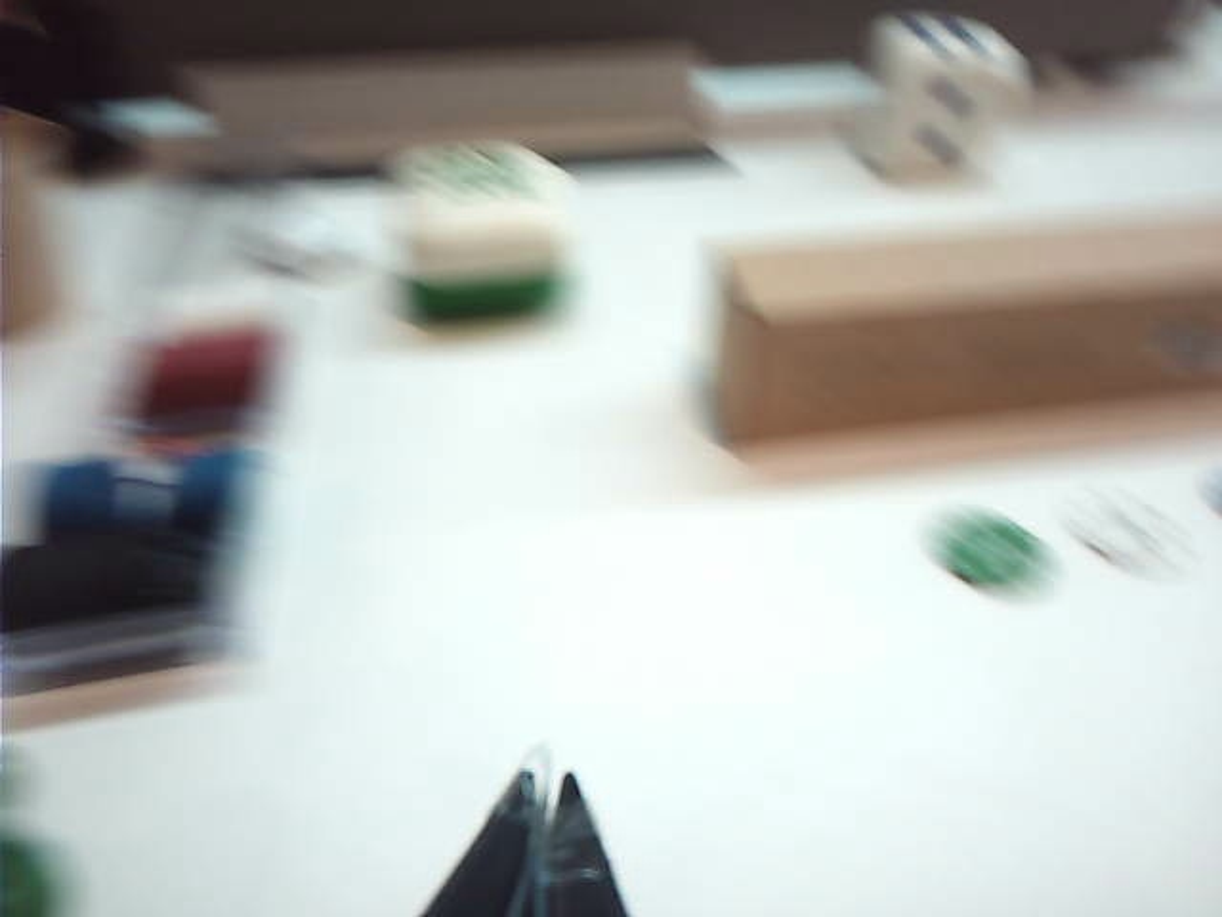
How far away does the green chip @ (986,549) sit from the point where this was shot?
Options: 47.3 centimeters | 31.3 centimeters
31.3 centimeters
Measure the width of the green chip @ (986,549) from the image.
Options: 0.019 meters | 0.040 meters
0.040 meters
